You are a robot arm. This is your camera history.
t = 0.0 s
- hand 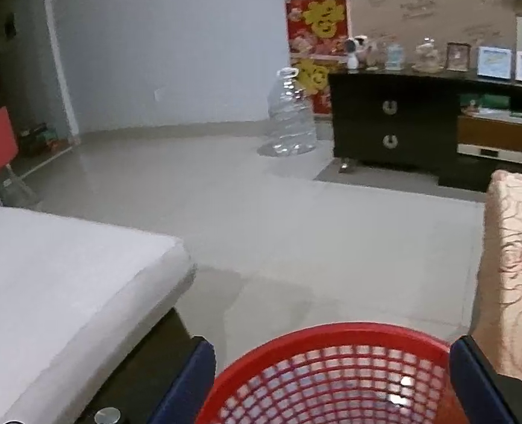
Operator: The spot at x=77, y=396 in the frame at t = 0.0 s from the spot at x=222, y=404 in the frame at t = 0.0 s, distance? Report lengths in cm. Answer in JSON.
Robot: {"estimate_cm": 22.6}
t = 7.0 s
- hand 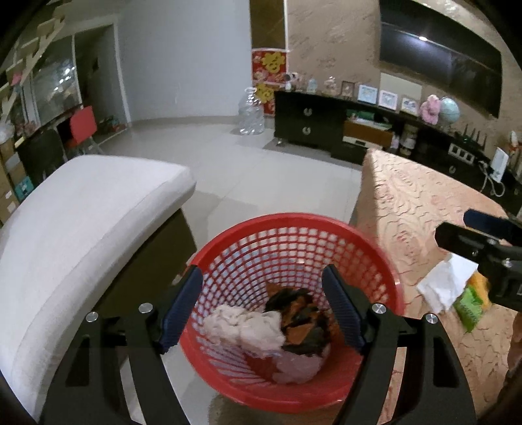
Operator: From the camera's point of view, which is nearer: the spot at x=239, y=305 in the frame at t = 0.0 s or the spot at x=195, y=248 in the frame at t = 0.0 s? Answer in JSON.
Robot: {"estimate": "spot at x=239, y=305 in the frame at t = 0.0 s"}
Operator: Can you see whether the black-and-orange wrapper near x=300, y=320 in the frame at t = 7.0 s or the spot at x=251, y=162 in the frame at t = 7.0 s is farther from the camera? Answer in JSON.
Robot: {"estimate": "spot at x=251, y=162 in the frame at t = 7.0 s"}
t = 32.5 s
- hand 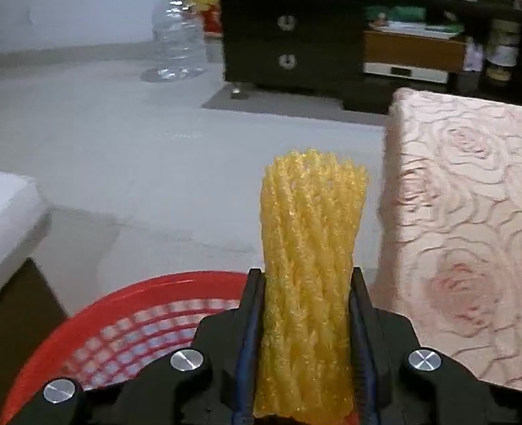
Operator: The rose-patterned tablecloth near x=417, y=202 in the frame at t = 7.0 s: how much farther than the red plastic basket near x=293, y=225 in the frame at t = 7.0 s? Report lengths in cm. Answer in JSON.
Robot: {"estimate_cm": 10.5}
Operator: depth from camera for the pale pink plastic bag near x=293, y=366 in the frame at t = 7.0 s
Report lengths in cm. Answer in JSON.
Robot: {"estimate_cm": 19.6}
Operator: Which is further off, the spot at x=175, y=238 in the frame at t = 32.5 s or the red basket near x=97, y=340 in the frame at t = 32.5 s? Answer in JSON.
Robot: {"estimate": "spot at x=175, y=238 in the frame at t = 32.5 s"}
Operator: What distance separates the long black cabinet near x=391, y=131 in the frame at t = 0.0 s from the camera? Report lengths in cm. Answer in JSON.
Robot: {"estimate_cm": 135.5}
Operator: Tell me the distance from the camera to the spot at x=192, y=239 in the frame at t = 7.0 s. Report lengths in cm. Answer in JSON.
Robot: {"estimate_cm": 54.8}
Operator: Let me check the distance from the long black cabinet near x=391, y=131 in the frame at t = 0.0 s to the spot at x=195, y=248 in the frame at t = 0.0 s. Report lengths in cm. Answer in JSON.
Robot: {"estimate_cm": 84.7}
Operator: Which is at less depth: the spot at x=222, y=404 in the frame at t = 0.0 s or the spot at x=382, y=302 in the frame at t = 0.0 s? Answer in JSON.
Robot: {"estimate": "spot at x=222, y=404 in the frame at t = 0.0 s"}
